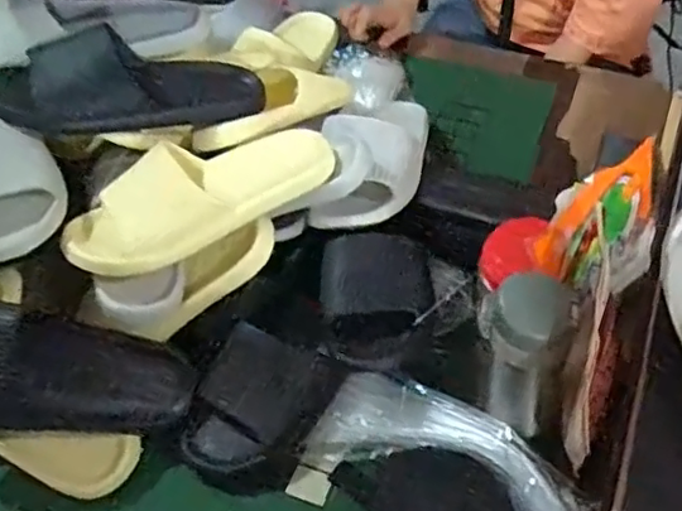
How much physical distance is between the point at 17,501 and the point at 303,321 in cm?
30.6

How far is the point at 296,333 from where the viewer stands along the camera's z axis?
753mm

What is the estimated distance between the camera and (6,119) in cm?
73.1

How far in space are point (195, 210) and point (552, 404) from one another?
1.210ft

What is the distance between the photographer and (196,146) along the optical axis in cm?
80.8

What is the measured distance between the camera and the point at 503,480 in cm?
63.5

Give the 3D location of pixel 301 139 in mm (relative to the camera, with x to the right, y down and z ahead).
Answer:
(-39, -116, 736)

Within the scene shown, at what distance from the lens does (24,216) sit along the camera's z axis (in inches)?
27.08

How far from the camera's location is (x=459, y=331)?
756 millimetres

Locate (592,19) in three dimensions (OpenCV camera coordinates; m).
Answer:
(0.348, -0.326, 0.976)

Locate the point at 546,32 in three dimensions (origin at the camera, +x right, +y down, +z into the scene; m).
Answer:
(0.335, -0.365, 1.164)

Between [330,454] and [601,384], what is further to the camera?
[330,454]

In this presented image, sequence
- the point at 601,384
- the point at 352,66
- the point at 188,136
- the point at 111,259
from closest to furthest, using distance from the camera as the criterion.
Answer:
1. the point at 601,384
2. the point at 111,259
3. the point at 188,136
4. the point at 352,66

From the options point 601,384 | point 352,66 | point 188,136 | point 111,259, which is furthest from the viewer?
point 352,66

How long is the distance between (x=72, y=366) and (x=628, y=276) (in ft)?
1.777

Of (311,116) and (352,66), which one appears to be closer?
(311,116)

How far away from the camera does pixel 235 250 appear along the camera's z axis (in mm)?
762

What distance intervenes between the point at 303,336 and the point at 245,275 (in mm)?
84

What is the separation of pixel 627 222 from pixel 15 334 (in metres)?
0.574

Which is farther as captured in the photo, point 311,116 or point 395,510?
point 311,116

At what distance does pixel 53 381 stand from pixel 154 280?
0.133m

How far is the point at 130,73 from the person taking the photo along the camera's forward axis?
2.544 feet

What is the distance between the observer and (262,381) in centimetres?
74.1
